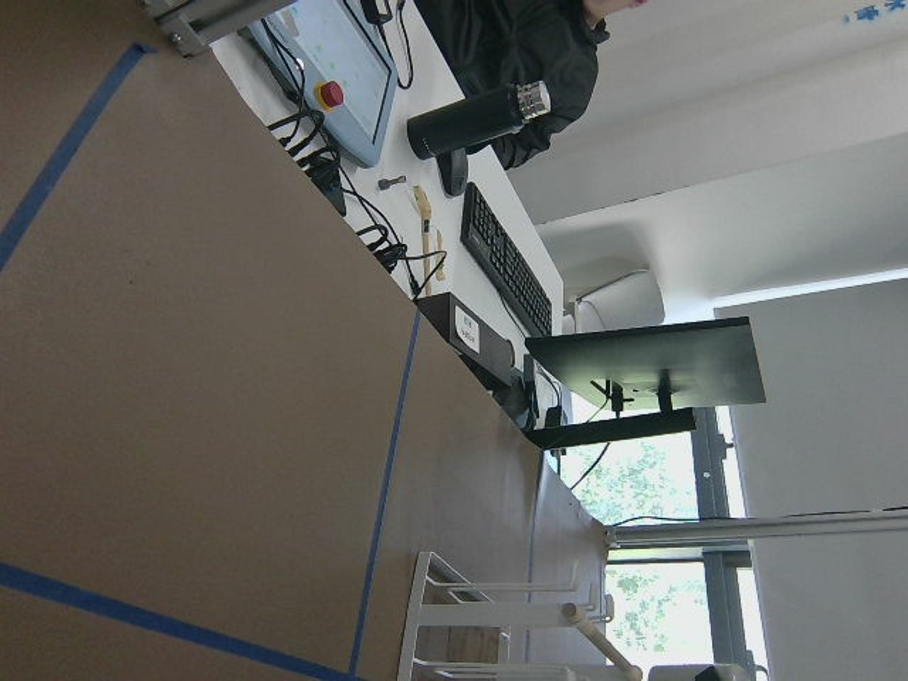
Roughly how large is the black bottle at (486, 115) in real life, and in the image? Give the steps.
Physical span ~ 23.1 cm
Edges: (410, 142), (548, 95)
Span in pixels = sqrt((548 - 410)**2 + (142 - 95)**2) = 146 px
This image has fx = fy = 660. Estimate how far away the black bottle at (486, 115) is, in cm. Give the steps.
Depth = focal length * physical span / span in pixels = 660 * 23.1 / 146 = 104.4 cm
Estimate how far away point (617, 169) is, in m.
2.339
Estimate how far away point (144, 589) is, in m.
0.400
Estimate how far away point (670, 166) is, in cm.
224.5
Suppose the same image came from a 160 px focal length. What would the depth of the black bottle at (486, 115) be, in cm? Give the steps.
Depth = focal length * physical span / span in pixels = 160 * 23.1 / 146 = 25.3 cm
